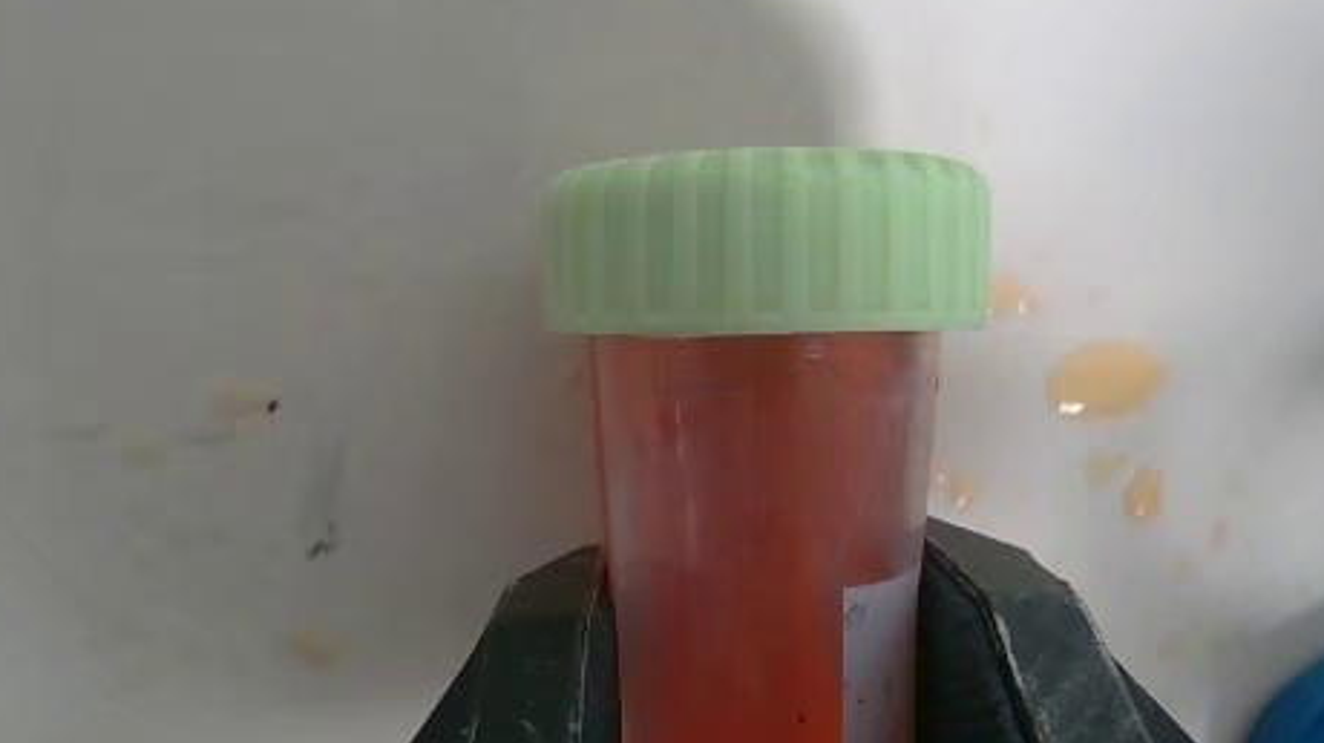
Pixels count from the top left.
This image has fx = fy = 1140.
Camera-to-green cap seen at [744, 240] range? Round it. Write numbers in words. three inches
